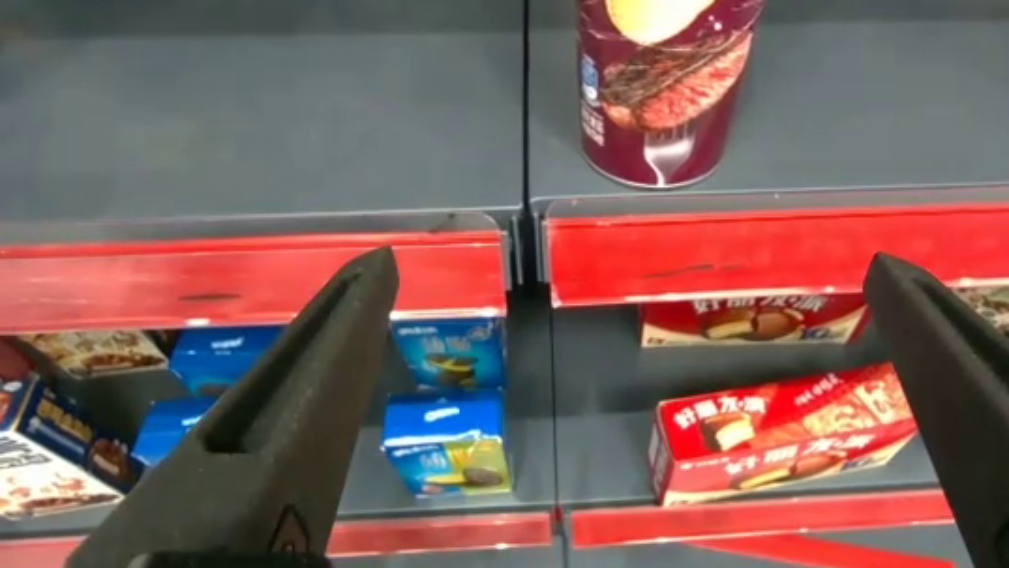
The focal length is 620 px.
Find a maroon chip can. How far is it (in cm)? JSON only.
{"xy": [672, 4], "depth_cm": 19.5}
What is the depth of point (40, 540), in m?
0.553
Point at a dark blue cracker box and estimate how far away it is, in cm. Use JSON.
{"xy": [441, 432], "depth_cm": 47.1}
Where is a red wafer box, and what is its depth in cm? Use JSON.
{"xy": [747, 439], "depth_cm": 49.3}
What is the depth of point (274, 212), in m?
0.254
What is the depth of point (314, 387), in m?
0.087
